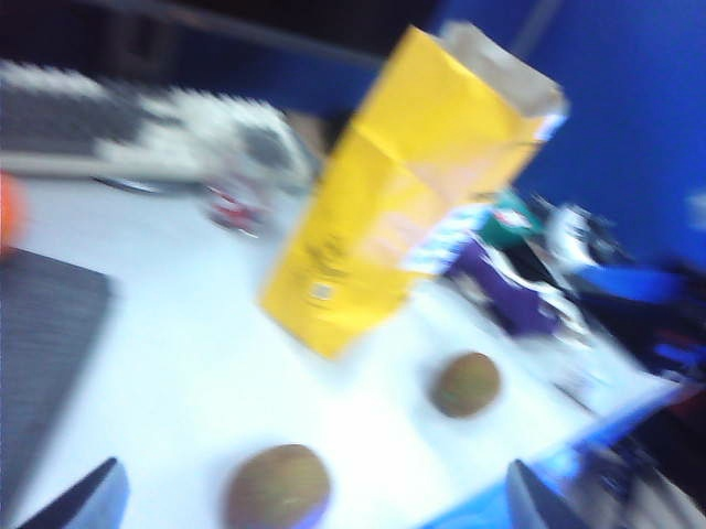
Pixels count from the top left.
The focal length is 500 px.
Query: Estimate, in the real 3D scene, the distance from the kiwifruit at pixel (463, 384) to the bag at pixel (408, 187).
A: 10.3 centimeters
B: 19.8 centimeters
C: 5.3 centimeters
Result: B: 19.8 centimeters
Query: Guess how far the bag at pixel (408, 187) is from the lens.
A: 61.3 centimeters
B: 35.5 centimeters
Result: B: 35.5 centimeters
Query: What depth would a depth sensor at the camera report for the kiwifruit at pixel (463, 384)?
A: 84.1 centimeters
B: 156.2 centimeters
C: 45.2 centimeters
Result: C: 45.2 centimeters
Query: Which has more distance from the camera: the surface at (188, 287) or the surface at (192, 182)?
A: the surface at (192, 182)
B: the surface at (188, 287)
Result: A: the surface at (192, 182)
Query: i need the depth for the surface at (316, 511)
A: 19.3 centimeters
B: 30.5 centimeters
Result: B: 30.5 centimeters
Query: Depth reading at the surface at (7, 411)?
A: 6.4 centimeters
B: 29.0 centimeters
C: 10.6 centimeters
D: 17.5 centimeters
Result: B: 29.0 centimeters
Query: Estimate how far from the lens the surface at (453, 305) is.
A: 292.3 centimeters
B: 61.8 centimeters
C: 635.4 centimeters
D: 134.4 centimeters
Result: B: 61.8 centimeters
